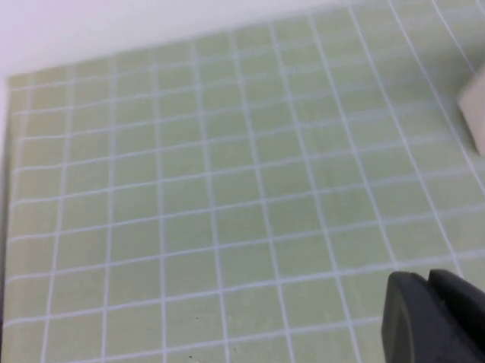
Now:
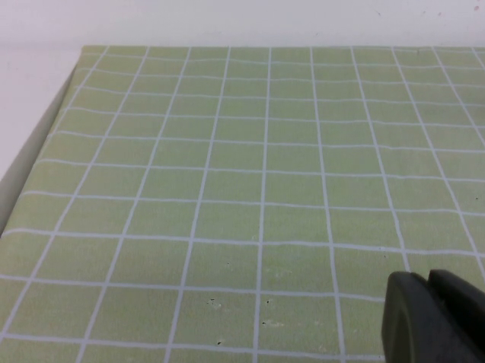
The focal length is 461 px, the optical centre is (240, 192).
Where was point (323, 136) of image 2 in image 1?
[259, 154]
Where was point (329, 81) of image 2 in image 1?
[257, 79]
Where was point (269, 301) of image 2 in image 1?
[235, 348]
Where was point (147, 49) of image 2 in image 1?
[72, 67]
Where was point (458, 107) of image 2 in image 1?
[378, 90]
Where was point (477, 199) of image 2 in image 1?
[394, 201]
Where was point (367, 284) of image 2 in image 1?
[309, 312]
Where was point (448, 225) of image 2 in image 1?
[371, 236]
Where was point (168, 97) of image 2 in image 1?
[108, 133]
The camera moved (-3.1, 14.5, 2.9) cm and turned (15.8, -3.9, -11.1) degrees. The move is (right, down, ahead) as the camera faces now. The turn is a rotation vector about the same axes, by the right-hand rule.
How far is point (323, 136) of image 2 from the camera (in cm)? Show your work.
In image 1: (259, 154)
Lens distortion: small
Without the rotation = (259, 154) rotated by (-15.8, 3.9, 11.1) degrees = (286, 289)
Parallax in y = 289 - 136 = 153 px
Pixels from centre = 289 - 192 = 97 px
Depth = (focal length * move down - pixels from centre * move ahead) / parallax = (461 * 14.5 - 97 * 2.9) / 153 = (6684.5 - 281.3) / 153 = 6403.2 / 153 = 41.9 cm
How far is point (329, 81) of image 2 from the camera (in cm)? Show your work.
In image 1: (257, 79)
Lens distortion: small
Without the rotation = (257, 79) rotated by (-15.8, 3.9, 11.1) degrees = (297, 216)
Parallax in y = 216 - 81 = 135 px
Pixels from centre = 216 - 192 = 24 px
Depth = (focal length * move down - pixels from centre * move ahead) / parallax = (461 * 14.5 - 24 * 2.9) / 135 = (6684.5 - 69.6) / 135 = 6614.9 / 135 = 49.0 cm
